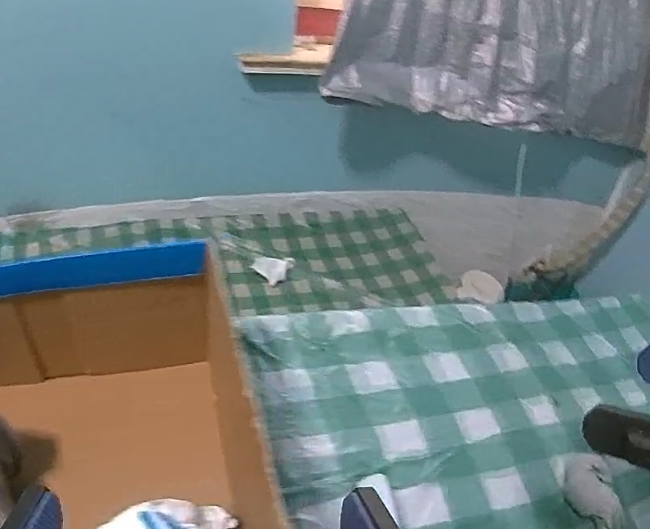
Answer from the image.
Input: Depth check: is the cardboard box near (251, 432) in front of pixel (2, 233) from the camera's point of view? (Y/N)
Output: Y
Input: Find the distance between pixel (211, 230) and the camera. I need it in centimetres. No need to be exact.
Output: 104 cm
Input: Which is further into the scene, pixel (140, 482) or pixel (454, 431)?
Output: pixel (454, 431)
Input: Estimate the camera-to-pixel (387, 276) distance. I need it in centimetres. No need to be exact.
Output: 104 cm
